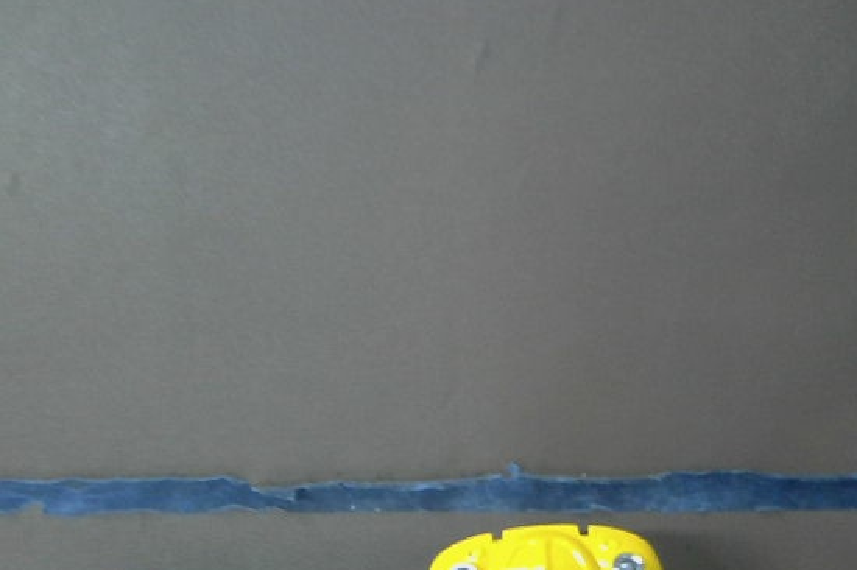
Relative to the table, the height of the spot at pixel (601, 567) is 4 centimeters.
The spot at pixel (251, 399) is 0 centimeters above the table.
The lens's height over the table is 18 centimeters.
